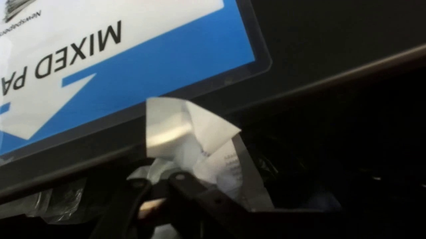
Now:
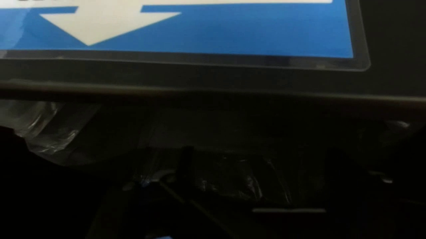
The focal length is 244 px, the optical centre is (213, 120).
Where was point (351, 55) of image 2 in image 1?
[253, 59]
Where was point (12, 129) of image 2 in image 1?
[24, 214]
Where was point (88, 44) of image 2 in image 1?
[27, 138]
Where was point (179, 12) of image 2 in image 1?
[95, 73]
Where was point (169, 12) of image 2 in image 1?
[86, 76]
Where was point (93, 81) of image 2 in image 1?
[43, 172]
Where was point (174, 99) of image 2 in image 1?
[117, 161]
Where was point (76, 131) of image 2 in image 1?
[80, 190]
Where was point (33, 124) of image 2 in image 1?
[38, 202]
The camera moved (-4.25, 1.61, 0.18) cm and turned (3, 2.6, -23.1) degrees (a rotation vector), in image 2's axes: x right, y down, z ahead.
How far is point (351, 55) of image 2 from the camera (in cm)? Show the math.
Match in image 1: (253, 59)
Lens distortion: small
Corrected for the turn = (253, 59) rotated by (-3, -2.6, 23.1) degrees = (259, 90)
Shift in x = 259 - 351 = -92 px
Pixels from centre = 259 - 213 = 46 px
Depth = (focal length * move right - pixels from centre * move ahead) / shift = (244 * (-4.25) - 46 * 0.18) / (-92) = (-1037 - 8.28) / (-92) = -1045.28 / (-92) = 11.4 cm
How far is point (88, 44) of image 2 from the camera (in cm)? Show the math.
Match in image 1: (27, 138)
Lens distortion: small
Corrected for the turn = (27, 138) rotated by (-3, -2.6, 23.1) degrees = (15, 72)
Shift in x = 15 - 88 = -73 px
Pixels from centre = 15 - 213 = -198 px
Depth = (focal length * move right - pixels from centre * move ahead) / shift = (244 * (-4.25) - (-198) * 0.18) / (-73) = (-1037 - (-35.64)) / (-73) = -1001.36 / (-73) = 13.7 cm
